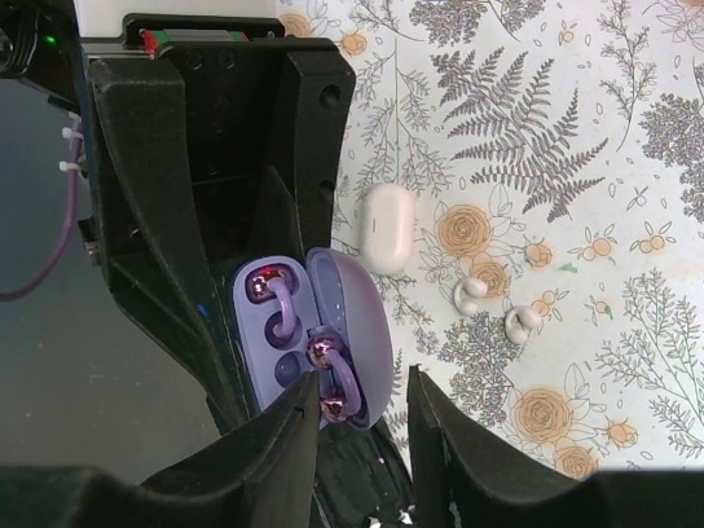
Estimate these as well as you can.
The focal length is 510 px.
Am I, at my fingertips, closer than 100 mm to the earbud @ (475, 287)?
No
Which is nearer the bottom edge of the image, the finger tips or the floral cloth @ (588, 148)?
The finger tips
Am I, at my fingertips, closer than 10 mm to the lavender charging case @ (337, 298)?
No
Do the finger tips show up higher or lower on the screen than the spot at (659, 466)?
Higher
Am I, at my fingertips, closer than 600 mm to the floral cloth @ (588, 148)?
Yes
